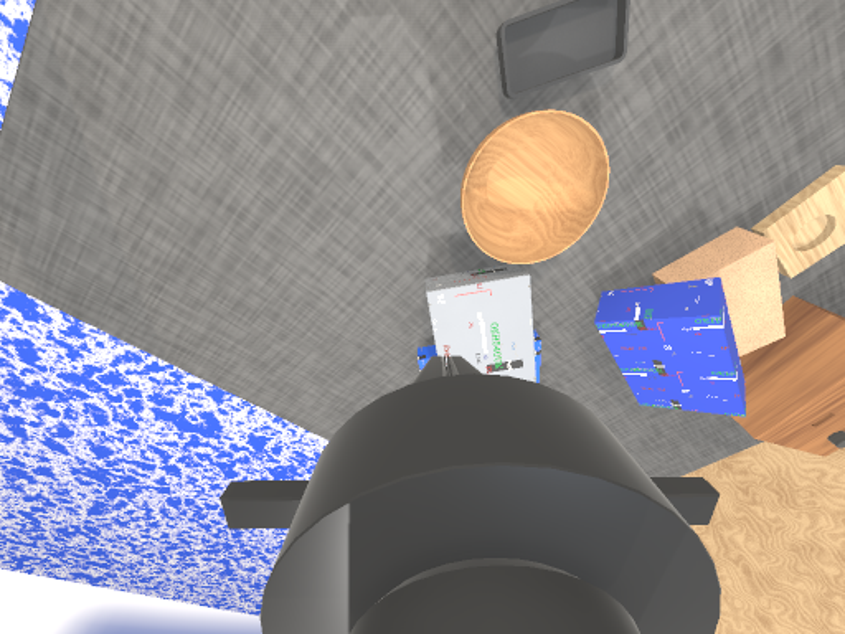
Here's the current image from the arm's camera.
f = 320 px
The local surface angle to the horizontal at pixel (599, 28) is 0°.
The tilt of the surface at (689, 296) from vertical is 0°.
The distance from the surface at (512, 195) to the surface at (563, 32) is 8.4 cm.
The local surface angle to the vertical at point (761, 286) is 90°.
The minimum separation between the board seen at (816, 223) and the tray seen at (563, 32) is 17.0 cm.
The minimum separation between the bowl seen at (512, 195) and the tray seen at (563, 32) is 1.3 cm.
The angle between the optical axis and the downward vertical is 34°.
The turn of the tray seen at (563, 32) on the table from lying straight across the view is 16°.
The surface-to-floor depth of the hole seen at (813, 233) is 0.6 cm.
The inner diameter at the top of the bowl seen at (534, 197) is 8.0 cm.
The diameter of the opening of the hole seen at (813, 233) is 2.8 cm.
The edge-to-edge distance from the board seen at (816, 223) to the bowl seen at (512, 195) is 14.9 cm.
